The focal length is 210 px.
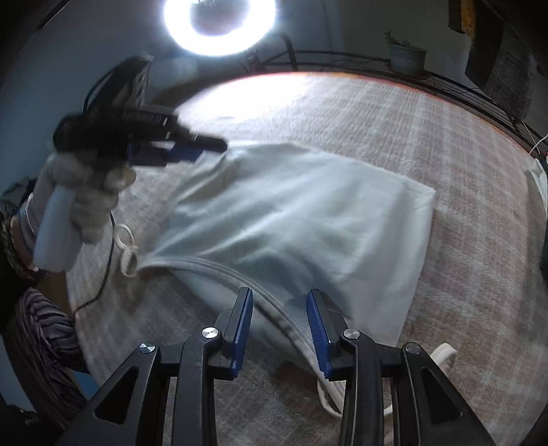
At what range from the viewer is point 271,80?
339mm

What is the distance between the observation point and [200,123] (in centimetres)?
30.1

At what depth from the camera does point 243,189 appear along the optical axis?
0.171 meters

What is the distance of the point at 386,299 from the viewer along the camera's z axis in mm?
110

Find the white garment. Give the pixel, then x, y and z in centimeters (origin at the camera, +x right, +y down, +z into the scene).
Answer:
(291, 220), at (1.1, -1.2, 13.9)

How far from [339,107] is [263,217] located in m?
0.205

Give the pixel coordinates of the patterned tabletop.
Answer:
(445, 144)

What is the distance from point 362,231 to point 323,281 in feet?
0.132

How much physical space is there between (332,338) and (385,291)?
59 mm

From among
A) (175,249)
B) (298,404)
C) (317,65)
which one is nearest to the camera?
(298,404)

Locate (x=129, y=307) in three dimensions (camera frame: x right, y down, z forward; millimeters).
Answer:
(-151, 72, 173)

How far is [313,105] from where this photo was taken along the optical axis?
0.247m

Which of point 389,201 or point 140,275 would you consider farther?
point 140,275

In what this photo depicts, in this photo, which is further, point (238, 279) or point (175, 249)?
point (175, 249)

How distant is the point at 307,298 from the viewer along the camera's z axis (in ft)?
0.362

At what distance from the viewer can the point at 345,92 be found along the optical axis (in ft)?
0.843

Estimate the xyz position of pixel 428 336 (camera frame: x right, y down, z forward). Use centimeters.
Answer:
(9.9, 6.3, 9.8)

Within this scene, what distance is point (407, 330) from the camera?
10.5cm

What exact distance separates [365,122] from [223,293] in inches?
9.30
